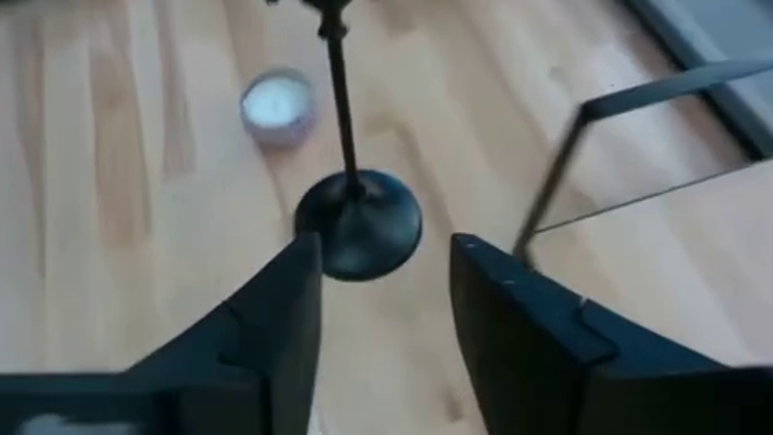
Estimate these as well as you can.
- Moving the candle so it sits at the matte black candlestick holder at (x=357, y=208): farther from the camera, or closer to the camera? Return JSON.
- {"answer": "closer"}
- In the image, to move the matte black candlestick holder at (x=357, y=208) to the candle, is the direction down or up? Return JSON.
- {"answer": "up"}
- Looking at the gripper camera image, is the candle narrower than 2 cm? Return JSON.
- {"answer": false}
